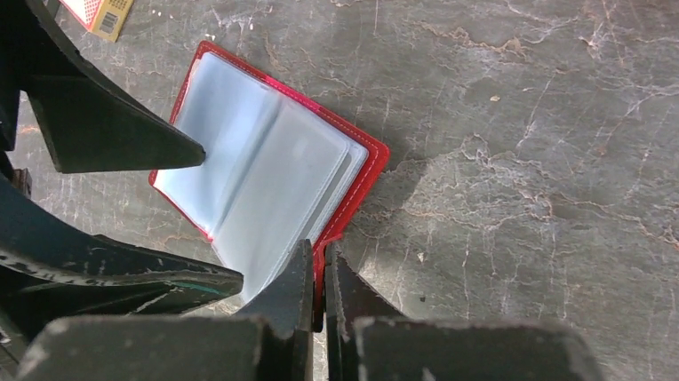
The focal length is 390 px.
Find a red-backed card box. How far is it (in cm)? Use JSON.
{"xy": [278, 186], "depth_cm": 19.2}
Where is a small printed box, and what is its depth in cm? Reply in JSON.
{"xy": [98, 6], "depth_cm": 27.6}
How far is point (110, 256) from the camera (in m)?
0.125
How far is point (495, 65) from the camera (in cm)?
16.2
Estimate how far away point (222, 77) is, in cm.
22.5
